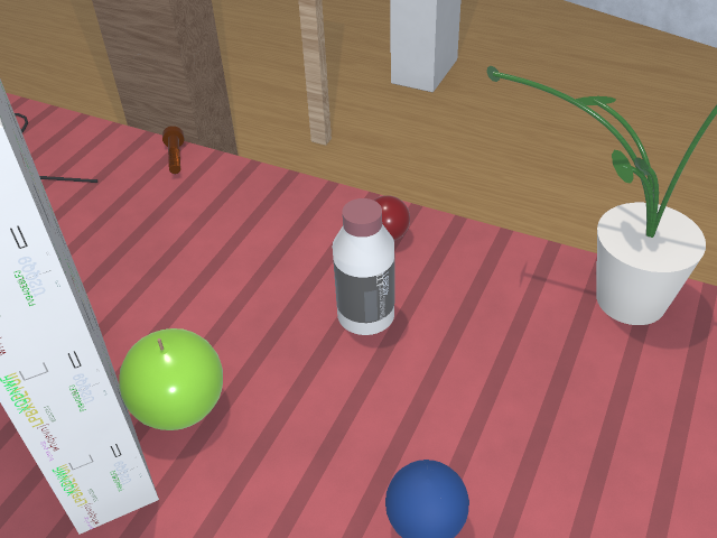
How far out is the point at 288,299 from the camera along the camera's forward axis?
680 millimetres

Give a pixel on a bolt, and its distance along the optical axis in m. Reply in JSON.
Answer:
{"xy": [174, 146], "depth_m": 0.820}

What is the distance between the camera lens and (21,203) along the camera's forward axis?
354mm

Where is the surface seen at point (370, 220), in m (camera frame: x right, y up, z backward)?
(0.009, 0.036, -0.578)

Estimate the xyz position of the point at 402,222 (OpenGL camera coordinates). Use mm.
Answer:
(40, 42, -703)

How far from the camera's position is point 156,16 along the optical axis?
1.739 metres

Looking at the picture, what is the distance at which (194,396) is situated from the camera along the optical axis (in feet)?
1.803

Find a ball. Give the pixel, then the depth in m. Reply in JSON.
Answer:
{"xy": [427, 501], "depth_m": 0.483}

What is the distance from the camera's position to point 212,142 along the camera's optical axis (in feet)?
6.599

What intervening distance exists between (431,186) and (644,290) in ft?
5.216

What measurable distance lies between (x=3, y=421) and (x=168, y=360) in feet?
0.512

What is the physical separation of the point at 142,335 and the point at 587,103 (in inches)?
15.88

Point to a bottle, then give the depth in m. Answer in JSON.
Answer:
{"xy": [364, 269], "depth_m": 0.595}

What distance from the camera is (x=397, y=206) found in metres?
0.702

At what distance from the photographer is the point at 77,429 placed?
464 millimetres

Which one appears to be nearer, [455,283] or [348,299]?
[348,299]

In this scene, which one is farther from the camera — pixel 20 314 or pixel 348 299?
pixel 348 299

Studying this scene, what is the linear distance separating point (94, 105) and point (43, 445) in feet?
7.438

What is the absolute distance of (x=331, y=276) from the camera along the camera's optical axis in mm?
699

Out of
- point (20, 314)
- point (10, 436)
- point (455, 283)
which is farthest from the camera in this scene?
point (455, 283)
